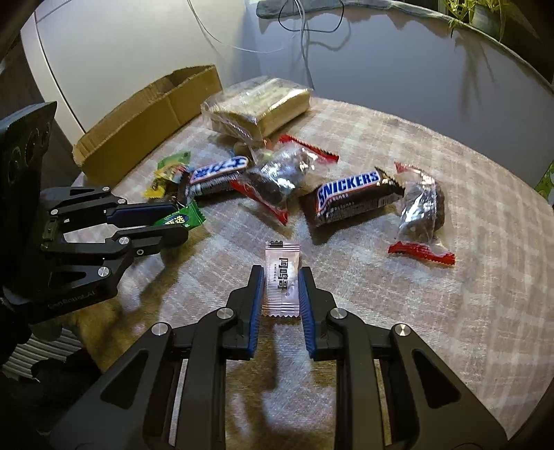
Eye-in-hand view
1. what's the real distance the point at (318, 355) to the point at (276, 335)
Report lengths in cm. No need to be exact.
About 6cm apart.
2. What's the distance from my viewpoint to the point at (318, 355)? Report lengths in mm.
65mm.
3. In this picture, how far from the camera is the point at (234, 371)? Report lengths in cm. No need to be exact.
About 10cm from the camera.
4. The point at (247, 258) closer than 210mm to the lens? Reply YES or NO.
YES
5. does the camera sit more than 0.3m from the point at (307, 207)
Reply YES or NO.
NO
